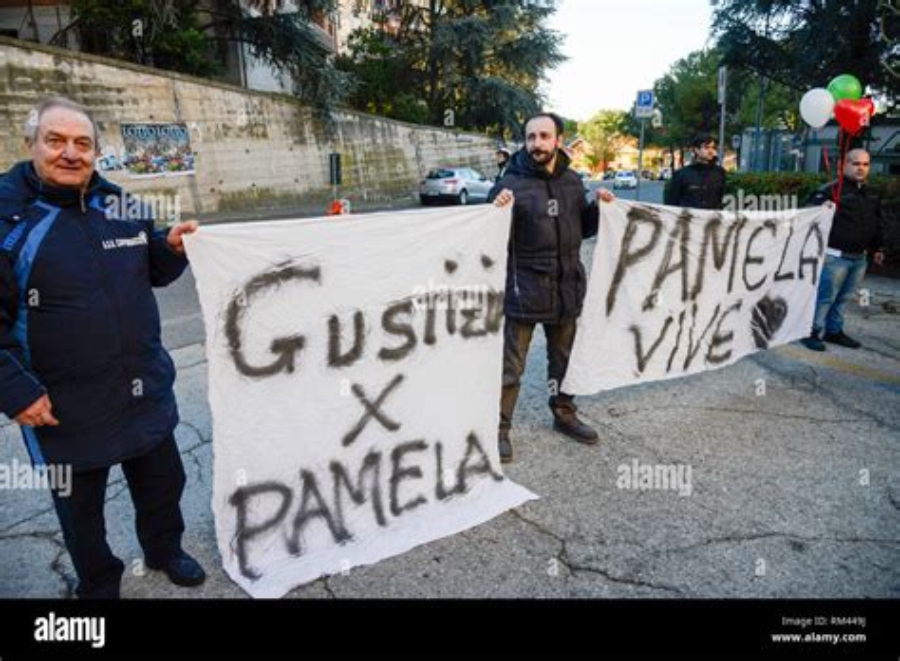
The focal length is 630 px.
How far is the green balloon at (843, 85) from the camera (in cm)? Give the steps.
Edge pixels: (827, 87), (863, 87)
True size ≈ 35.5 cm
Size in the image = 863 − 827 = 36 px
Distance = focal length × true size / size in the image = 630 × 35.5 / 36 = 621.2 cm
